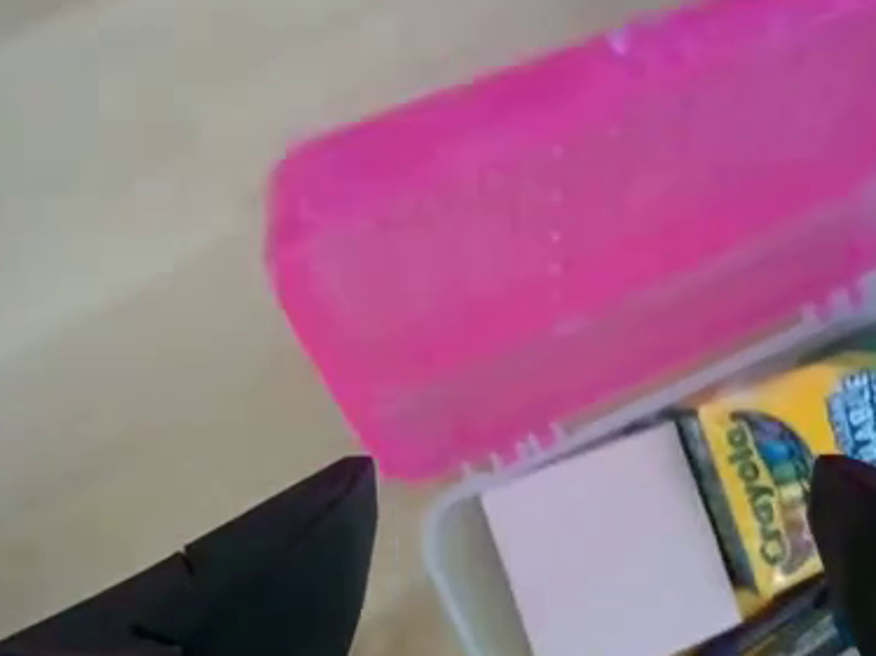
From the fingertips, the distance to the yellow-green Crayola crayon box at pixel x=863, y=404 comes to 21.4cm.
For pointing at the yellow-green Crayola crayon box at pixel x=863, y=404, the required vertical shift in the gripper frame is down.
